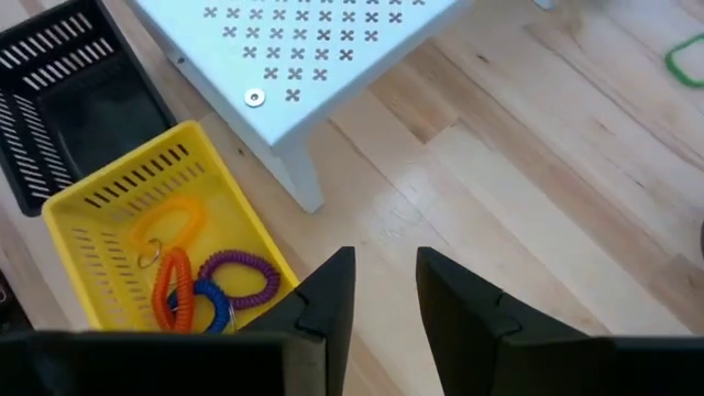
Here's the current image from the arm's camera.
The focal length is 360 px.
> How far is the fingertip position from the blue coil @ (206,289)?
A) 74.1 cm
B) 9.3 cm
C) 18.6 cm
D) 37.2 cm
C
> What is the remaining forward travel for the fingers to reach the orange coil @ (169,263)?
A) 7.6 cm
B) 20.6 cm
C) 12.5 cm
C
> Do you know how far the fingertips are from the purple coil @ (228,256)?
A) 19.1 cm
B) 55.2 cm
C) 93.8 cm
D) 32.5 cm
A
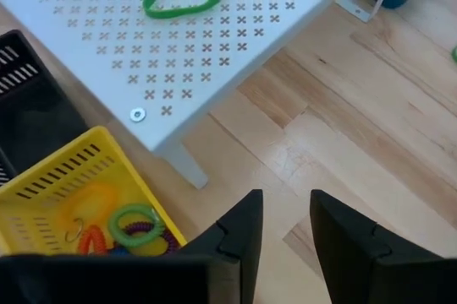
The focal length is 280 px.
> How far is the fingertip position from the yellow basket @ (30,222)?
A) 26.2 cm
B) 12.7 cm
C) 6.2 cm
A
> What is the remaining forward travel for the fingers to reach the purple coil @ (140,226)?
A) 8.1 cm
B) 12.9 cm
B
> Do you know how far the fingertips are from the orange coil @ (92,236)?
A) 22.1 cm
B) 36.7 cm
A
